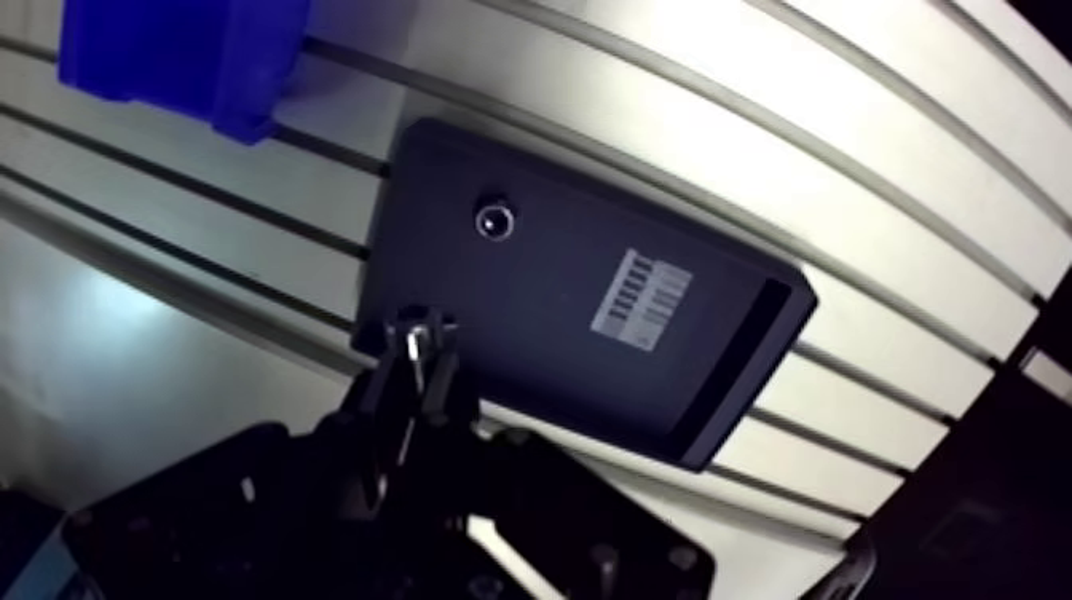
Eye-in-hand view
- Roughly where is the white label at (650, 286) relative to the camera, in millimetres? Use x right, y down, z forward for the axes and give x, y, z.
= (61, -15, 305)
